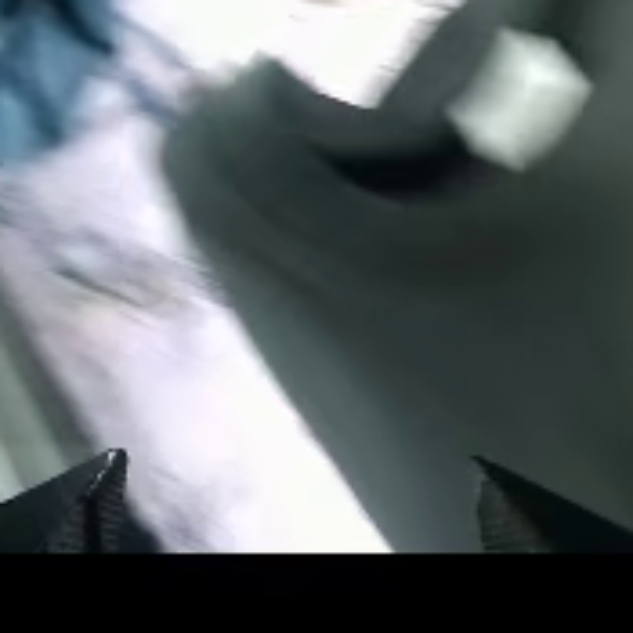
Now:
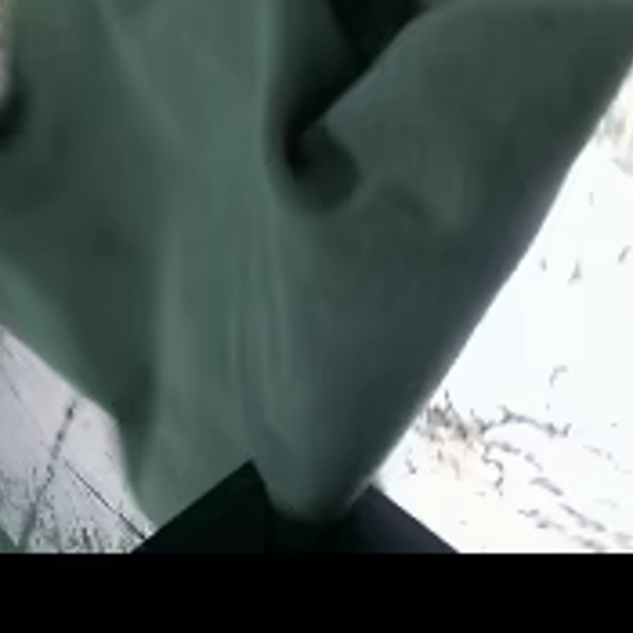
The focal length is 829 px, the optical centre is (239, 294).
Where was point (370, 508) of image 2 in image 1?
on the gripper
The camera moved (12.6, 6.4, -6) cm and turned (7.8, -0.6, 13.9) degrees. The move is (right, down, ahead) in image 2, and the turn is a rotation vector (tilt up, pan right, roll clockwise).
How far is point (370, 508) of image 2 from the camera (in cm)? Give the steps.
Same point in image 1: it moves with the camera, so can't triangulate
Depth by eye: about 15.3 cm
